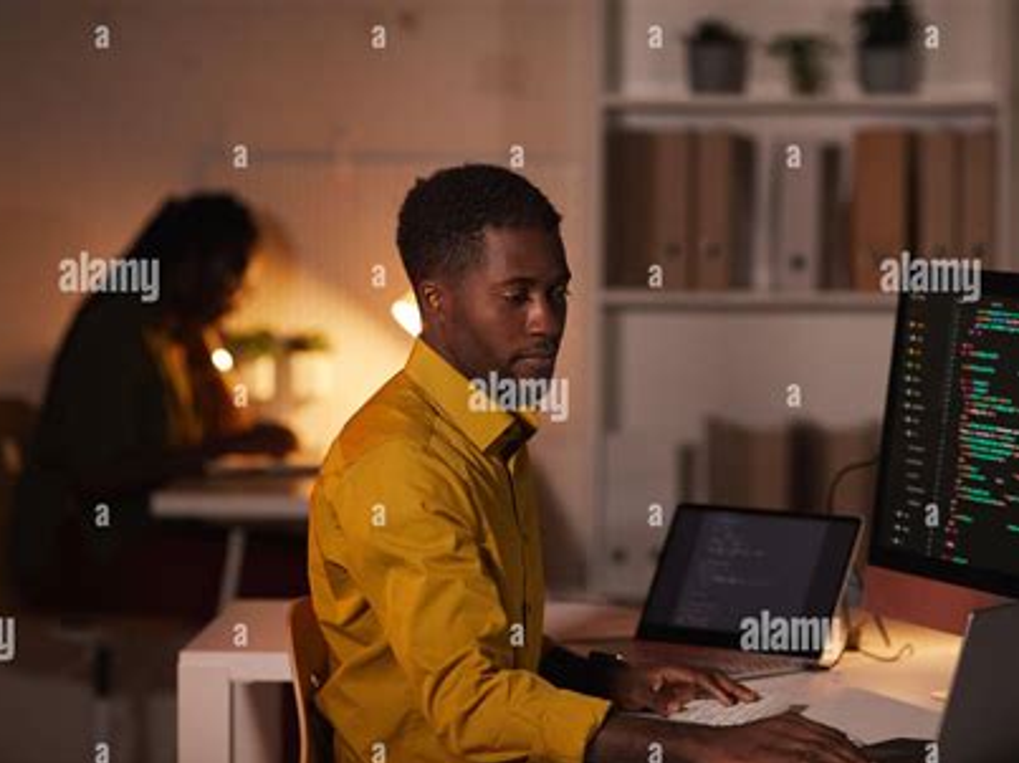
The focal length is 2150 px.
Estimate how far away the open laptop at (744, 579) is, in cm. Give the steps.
Opposite edges: (627, 643), (845, 642)
Actual size ≈ 26.8 cm
Apparent size = √((845 − 627)² + (643 − 642)²) = 218 px
Distance from the camera = focal length × actual size ÷ apparent size = 2150 × 26.8 ÷ 218 = 264.3 cm
